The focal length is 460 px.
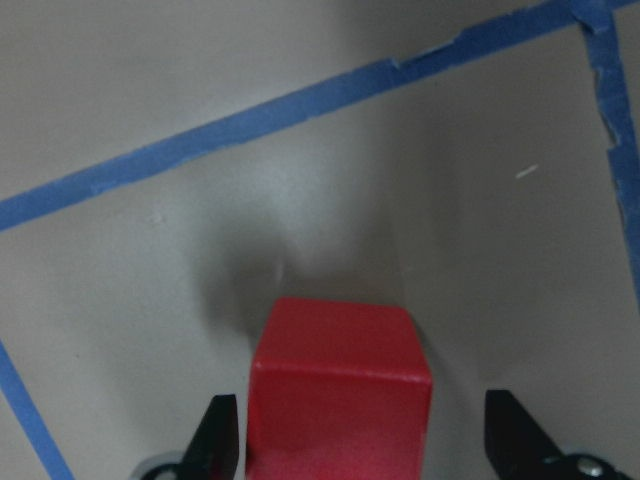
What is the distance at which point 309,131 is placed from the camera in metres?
0.154

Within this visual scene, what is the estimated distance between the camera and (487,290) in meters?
0.166

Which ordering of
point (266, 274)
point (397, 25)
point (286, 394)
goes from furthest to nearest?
point (266, 274), point (397, 25), point (286, 394)

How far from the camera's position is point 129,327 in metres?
0.173

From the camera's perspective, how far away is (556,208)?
0.518 ft

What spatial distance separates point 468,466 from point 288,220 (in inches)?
3.67

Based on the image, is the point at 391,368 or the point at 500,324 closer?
the point at 391,368

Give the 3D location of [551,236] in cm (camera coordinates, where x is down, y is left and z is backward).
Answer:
(-0.2, -7.9, -16.0)

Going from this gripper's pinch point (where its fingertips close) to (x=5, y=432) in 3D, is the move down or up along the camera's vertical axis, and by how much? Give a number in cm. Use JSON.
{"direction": "down", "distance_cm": 1.9}

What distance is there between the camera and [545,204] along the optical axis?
15.8 centimetres

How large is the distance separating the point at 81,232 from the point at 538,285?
0.163m

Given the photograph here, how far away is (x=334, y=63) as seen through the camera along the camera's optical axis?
0.486 ft

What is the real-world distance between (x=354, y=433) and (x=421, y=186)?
0.082 meters

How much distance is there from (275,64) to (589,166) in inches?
4.28

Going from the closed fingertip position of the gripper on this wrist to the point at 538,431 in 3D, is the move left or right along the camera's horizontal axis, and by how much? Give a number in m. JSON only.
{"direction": "right", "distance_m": 0.041}

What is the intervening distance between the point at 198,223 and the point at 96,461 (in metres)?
0.110

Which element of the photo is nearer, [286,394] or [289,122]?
[286,394]

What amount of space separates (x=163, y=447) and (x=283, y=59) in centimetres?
15.4

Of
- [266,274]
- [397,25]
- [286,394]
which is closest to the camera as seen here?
[286,394]

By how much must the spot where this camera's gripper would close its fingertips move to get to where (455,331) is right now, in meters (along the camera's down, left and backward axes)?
(-0.025, -0.036, -0.010)

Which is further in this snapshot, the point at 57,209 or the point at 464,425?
the point at 57,209

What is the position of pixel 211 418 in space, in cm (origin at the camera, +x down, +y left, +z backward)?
(4.8, 3.0, -12.6)

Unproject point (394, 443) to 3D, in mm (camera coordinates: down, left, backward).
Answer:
(53, -19, -123)

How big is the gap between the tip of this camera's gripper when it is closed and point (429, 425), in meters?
0.038

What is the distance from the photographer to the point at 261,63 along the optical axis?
0.489 ft

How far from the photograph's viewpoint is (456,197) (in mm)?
158

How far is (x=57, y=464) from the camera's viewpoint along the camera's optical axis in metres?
0.189
